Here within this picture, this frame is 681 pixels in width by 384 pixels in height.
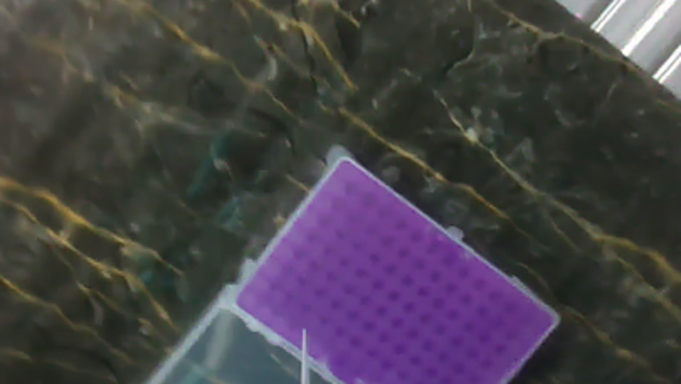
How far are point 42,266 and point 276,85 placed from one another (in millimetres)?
142

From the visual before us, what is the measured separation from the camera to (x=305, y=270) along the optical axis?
1.069 feet

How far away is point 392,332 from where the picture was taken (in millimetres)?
334

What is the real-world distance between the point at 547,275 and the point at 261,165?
0.15m

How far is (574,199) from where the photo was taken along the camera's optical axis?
0.38m

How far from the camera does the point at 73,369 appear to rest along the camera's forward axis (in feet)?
1.22

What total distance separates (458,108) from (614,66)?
7.6 centimetres

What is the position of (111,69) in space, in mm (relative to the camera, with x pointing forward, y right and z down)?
(346, -105, -56)

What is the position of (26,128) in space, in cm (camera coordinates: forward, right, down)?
(34.9, -14.6, -2.9)

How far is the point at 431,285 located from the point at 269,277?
2.76 inches

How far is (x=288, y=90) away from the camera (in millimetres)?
354

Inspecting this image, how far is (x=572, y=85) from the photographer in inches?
14.31

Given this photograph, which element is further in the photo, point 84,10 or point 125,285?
point 125,285

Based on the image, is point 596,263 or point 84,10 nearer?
point 84,10

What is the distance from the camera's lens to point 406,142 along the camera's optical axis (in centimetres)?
36.3

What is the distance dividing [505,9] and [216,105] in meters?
0.14

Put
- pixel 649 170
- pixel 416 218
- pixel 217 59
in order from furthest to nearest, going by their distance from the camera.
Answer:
pixel 649 170 → pixel 217 59 → pixel 416 218

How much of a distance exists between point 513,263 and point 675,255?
3.17 inches

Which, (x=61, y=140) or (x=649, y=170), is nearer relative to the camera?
(x=61, y=140)

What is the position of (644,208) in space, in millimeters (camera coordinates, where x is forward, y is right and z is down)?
(378, 149, 8)

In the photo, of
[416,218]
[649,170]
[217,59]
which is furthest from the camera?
[649,170]

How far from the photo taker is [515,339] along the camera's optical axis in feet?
1.11

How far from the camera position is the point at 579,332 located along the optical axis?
1.276 ft
